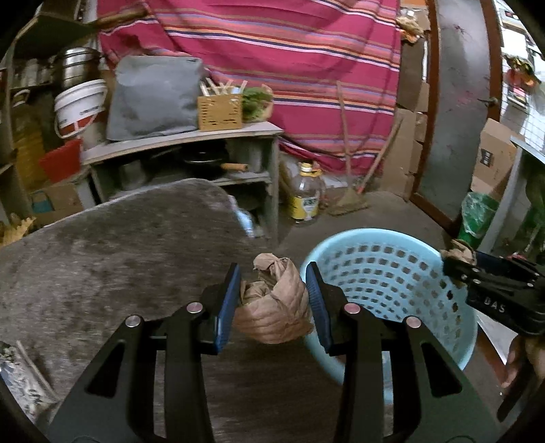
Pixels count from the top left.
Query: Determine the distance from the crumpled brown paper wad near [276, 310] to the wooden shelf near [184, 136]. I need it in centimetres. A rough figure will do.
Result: 70 centimetres
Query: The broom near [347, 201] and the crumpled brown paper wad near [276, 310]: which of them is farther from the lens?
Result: The broom
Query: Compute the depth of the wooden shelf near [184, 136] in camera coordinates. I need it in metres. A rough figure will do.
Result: 0.64 metres
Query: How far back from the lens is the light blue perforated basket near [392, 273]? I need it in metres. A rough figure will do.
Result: 0.31 metres
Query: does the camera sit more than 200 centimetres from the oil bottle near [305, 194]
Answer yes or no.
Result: No
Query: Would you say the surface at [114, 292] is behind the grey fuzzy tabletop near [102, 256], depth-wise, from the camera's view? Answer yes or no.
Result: No
